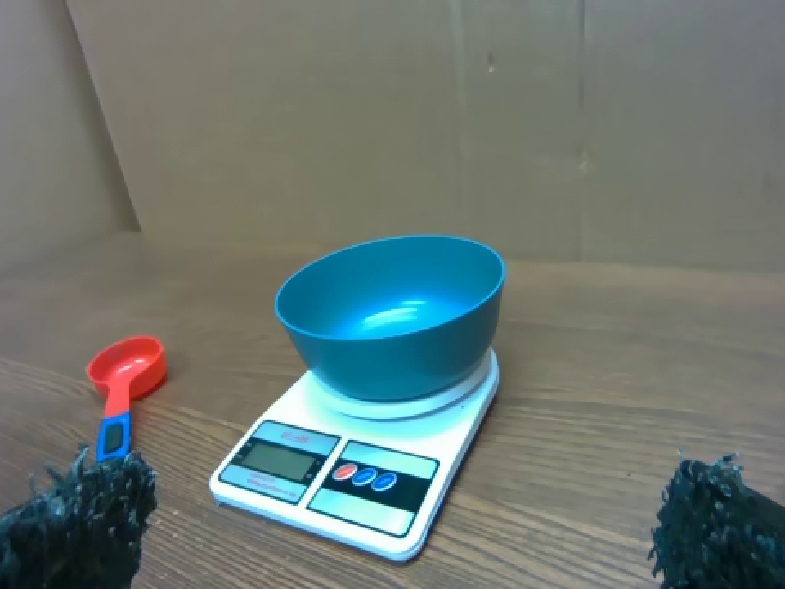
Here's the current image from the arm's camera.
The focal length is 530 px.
(1) Seen in this image, does the blue bowl near [390, 305] lie right or left of the gripper?
Solution: Left
(2) To get the white scale near [342, 465] onto the blue bowl near [390, 305], is the required image direction down or up?
Solution: Up
(3) is the robot's gripper to the right of the white scale near [342, 465]? Reply YES or NO.
Solution: YES
(4) In the direction the gripper is pointing, would moving 10 centimeters take the fingertips beyond the white scale near [342, 465]? Reply YES or NO.
Solution: NO
